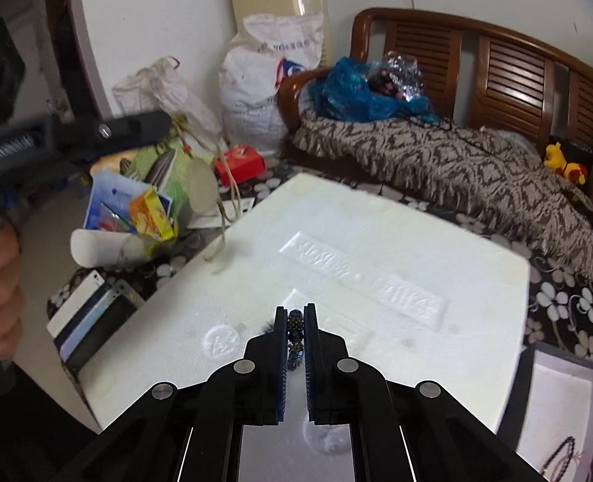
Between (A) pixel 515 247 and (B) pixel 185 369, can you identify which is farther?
(A) pixel 515 247

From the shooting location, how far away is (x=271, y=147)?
1065mm

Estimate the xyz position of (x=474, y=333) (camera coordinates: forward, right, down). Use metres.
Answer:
(0.155, 0.131, 0.067)

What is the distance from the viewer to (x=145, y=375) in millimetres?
159

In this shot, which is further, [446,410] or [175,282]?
[175,282]

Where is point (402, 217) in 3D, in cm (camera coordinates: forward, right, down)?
(24.9, 10.5, -2.3)

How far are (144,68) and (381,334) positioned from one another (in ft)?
3.980

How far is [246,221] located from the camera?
27.4 centimetres

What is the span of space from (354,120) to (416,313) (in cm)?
91.7

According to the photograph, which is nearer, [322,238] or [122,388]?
[122,388]

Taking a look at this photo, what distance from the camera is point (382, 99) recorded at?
939 millimetres

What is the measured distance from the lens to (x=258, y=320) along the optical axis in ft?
0.614

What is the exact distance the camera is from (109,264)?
0.894 ft

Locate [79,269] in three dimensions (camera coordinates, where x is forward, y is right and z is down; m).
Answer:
(0.398, -0.433, 0.053)

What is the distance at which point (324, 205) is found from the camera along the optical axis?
276mm

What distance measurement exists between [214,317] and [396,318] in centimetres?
13.6

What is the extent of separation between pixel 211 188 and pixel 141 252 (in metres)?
0.260

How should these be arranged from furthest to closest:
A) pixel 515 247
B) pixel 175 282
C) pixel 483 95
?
pixel 483 95 > pixel 515 247 > pixel 175 282

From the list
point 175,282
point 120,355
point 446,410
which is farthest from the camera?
point 175,282

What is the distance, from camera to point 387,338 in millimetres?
165

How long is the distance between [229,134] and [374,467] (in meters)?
1.166

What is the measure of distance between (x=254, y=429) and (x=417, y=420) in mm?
114

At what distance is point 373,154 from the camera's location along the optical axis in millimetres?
771
